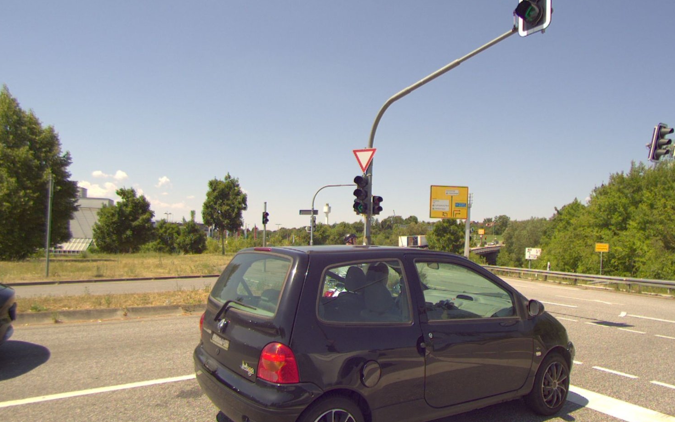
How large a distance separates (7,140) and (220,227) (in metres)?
23.8

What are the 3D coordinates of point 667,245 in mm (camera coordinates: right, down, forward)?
(22939, 2322, 30697)

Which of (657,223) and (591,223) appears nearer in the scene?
(657,223)

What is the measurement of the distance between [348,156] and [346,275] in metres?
10.5

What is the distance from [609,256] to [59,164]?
3922cm

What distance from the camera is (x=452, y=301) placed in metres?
4.01

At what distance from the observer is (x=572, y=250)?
43.1 m

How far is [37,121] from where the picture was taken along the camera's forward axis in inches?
955

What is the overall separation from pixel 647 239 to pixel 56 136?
134 feet

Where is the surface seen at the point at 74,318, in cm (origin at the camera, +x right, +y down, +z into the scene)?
(-416, 164, 707)

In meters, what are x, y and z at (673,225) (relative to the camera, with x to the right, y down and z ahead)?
(21.33, 0.90, 28.18)

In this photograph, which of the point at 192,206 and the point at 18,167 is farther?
the point at 192,206

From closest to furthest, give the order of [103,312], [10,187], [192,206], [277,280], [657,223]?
[277,280] → [103,312] → [10,187] → [657,223] → [192,206]

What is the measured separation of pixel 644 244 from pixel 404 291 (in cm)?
3746

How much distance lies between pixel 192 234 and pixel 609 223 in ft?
141

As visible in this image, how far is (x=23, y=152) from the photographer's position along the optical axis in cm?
2221

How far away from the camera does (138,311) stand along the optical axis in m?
7.74

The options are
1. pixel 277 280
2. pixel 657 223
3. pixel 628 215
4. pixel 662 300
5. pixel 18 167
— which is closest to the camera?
pixel 277 280

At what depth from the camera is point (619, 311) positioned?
1136cm

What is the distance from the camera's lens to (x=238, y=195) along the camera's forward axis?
1788 inches

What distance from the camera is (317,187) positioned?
34132 millimetres

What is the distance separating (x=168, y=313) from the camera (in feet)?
26.0

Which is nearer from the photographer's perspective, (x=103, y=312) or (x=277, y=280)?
(x=277, y=280)
